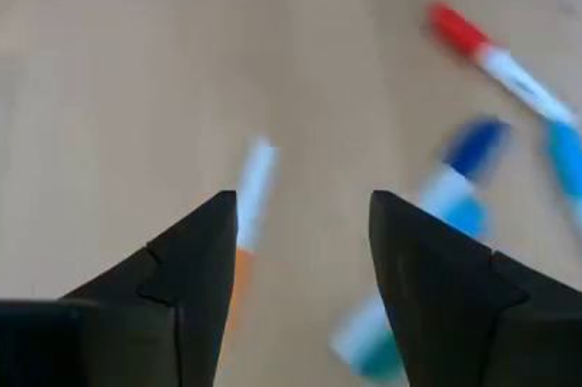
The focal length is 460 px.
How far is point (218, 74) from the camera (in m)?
0.24
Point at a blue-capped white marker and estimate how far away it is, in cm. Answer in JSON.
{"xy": [365, 349], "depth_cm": 17.9}
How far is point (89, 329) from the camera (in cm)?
3.5
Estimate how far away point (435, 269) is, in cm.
7.2
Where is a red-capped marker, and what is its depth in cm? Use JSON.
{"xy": [461, 34], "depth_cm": 24.2}
